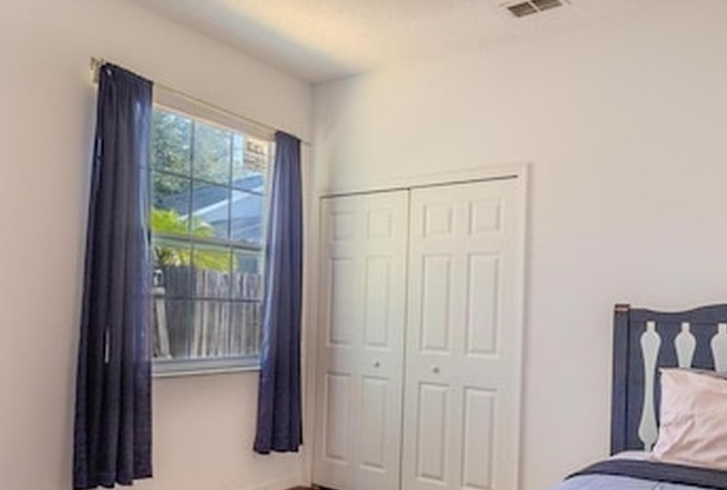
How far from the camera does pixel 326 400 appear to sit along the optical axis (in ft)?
13.2

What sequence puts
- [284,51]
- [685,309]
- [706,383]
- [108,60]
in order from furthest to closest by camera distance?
1. [284,51]
2. [108,60]
3. [685,309]
4. [706,383]

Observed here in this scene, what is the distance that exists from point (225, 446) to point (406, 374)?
114 cm

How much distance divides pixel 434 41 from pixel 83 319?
2.31 m

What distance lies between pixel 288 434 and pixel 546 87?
2.48m

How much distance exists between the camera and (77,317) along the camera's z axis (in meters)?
2.94

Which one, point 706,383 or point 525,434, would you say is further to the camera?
point 525,434

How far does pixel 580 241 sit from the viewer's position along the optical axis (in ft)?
10.0

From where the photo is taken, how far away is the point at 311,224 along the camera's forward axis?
421 cm

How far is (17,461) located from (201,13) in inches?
91.4

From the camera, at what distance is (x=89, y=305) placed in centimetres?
286

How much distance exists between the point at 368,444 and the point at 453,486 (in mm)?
645

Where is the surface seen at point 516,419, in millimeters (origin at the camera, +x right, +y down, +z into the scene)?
(812, 924, 3108)

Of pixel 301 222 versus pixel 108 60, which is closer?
pixel 108 60

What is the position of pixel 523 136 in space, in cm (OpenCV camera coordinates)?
(87, -57, 332)

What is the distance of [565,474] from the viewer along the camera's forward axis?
2.92 meters

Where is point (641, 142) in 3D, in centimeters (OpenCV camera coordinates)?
(134, -49, 293)

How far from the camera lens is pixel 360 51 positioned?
3.73m

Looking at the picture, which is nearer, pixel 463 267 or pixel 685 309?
pixel 685 309

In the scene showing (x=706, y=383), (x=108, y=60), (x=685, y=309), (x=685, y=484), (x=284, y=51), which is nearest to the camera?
(x=685, y=484)

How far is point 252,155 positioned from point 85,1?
114cm

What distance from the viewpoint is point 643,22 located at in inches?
118

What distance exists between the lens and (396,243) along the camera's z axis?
3777 mm
